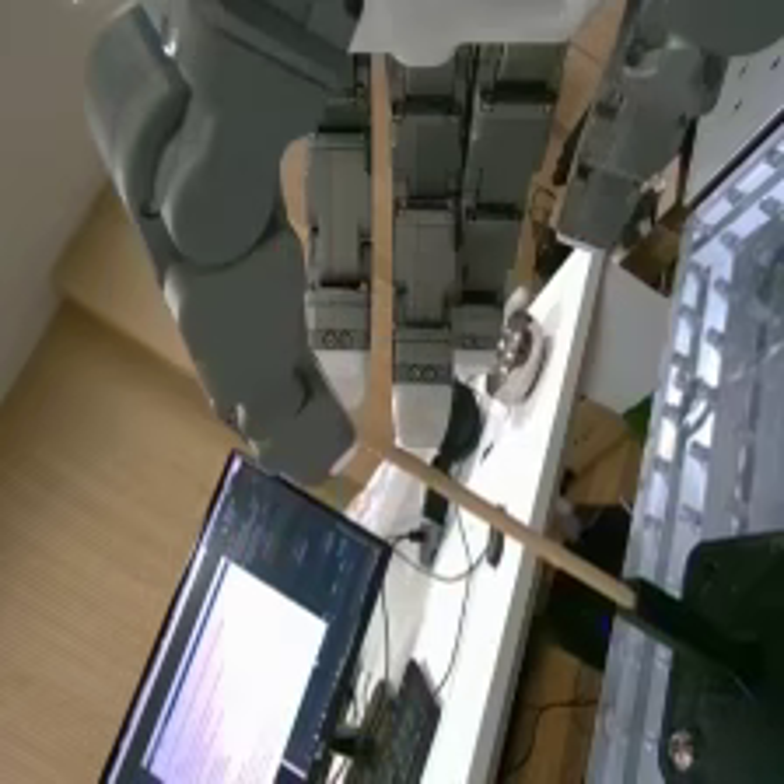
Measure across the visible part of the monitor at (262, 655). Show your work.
Real size ≈ 32.4 cm
Edges: (169, 618), (347, 689)
Apparent size = √((347 - 169)² + (689 - 618)²) = 192 px
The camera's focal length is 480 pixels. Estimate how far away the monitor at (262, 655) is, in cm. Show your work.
Depth = focal length · real size / apparent size = 480 · 32.4 / 192 = 81.0 cm
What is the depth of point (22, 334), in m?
2.385
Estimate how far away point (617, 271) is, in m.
0.685
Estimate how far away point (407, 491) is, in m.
0.963
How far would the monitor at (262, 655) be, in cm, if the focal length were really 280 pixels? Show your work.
Depth = focal length · real size / apparent size = 280 · 32.4 / 192 = 47.2 cm
